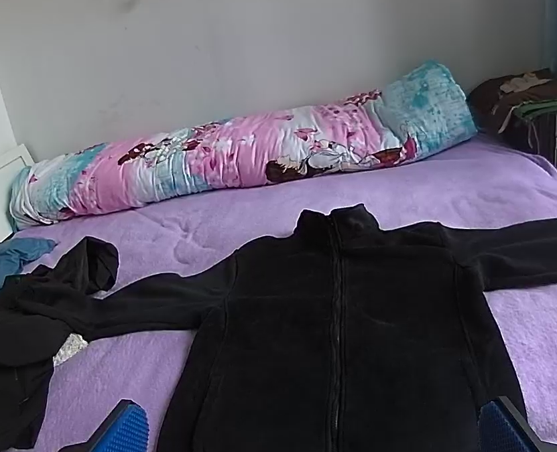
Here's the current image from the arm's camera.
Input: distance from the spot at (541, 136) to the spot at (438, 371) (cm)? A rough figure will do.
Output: Looks like 99 cm.
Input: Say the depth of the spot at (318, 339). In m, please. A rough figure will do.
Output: Depth: 0.63 m.
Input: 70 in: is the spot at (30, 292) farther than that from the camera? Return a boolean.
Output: False
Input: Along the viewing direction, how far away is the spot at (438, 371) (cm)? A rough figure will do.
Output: About 51 cm.
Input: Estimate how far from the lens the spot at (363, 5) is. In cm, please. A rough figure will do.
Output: Somewhere near 145 cm.
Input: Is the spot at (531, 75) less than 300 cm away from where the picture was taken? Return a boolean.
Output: True
